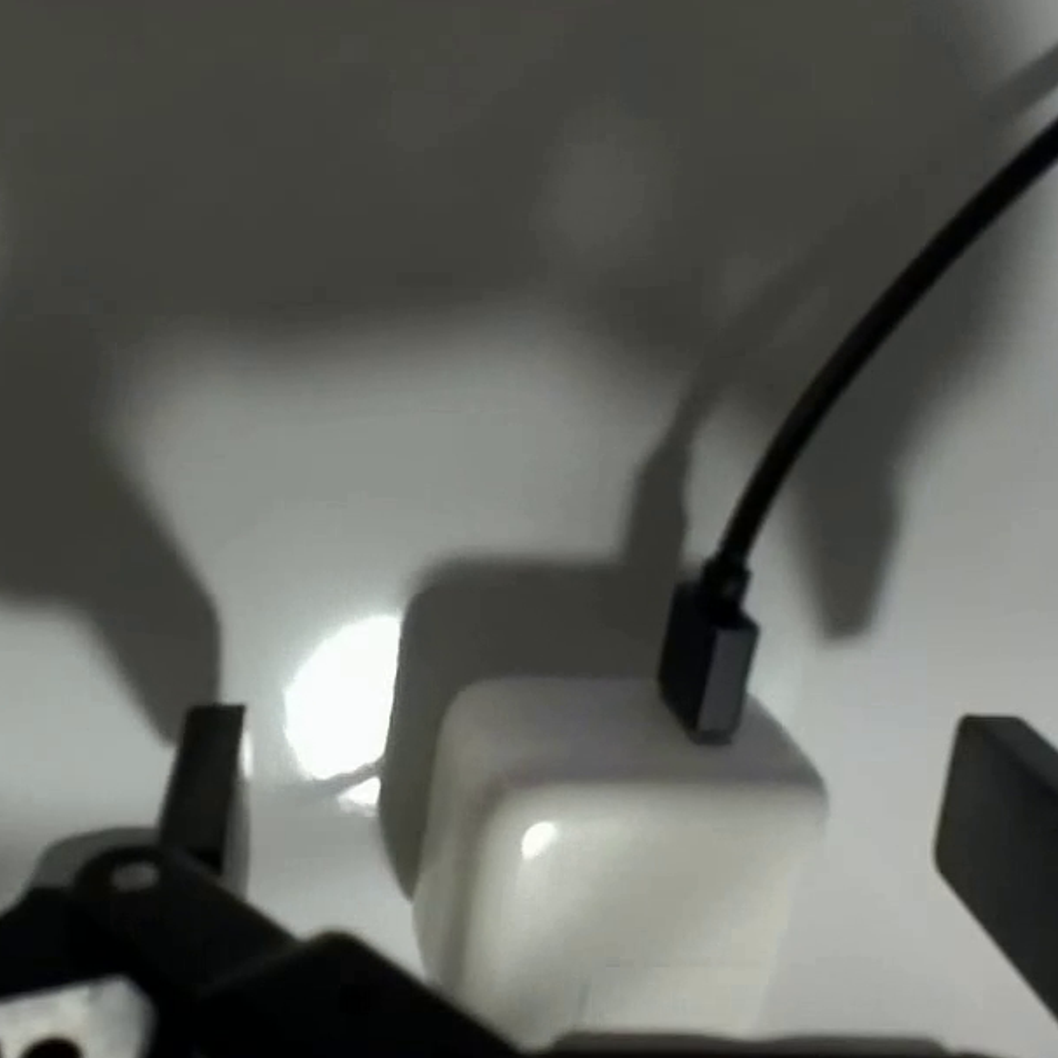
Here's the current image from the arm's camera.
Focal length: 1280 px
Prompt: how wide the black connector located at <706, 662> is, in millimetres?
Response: 11 millimetres.

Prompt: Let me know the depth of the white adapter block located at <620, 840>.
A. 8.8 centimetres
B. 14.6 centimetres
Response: B. 14.6 centimetres

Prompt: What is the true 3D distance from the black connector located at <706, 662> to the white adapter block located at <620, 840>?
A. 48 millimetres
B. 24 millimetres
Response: B. 24 millimetres

